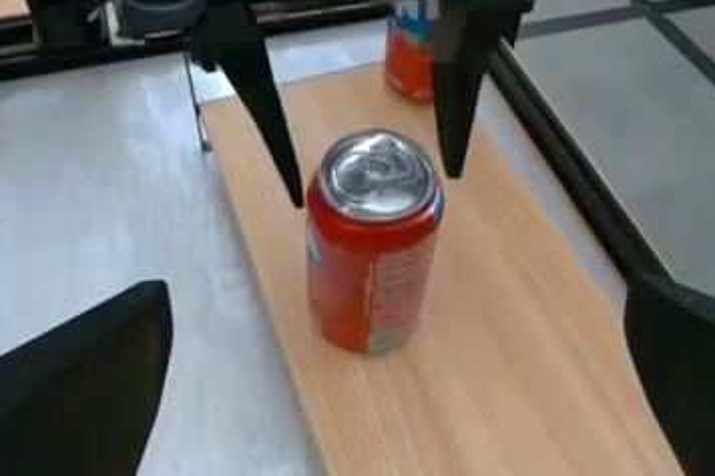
(1) How far off are the gripper fingertips from the red can, in inches? Roughly is fine.
Solution: The gap is 7 inches.
